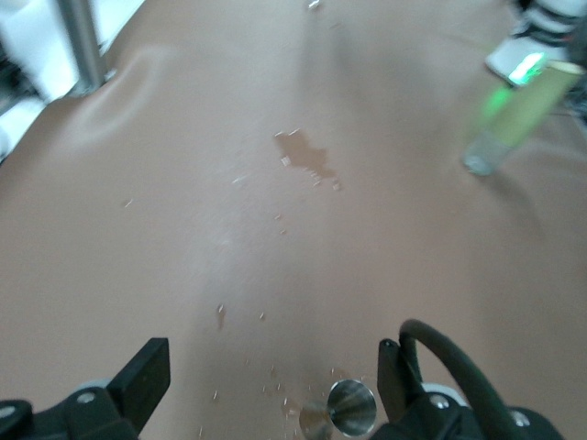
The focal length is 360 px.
Q: I want to touch the polished silvery metal cone-shaped cup located at column 351, row 405. How should I move, in my own frame?
[A] right: 0.062 metres, up: 0.122 metres and forward: 0.157 metres
[B] right: 0.062 metres, down: 0.122 metres and forward: 0.157 metres
[C] left: 0.062 metres, up: 0.122 metres and forward: 0.157 metres
[D] left: 0.062 metres, down: 0.122 metres and forward: 0.157 metres
A: B
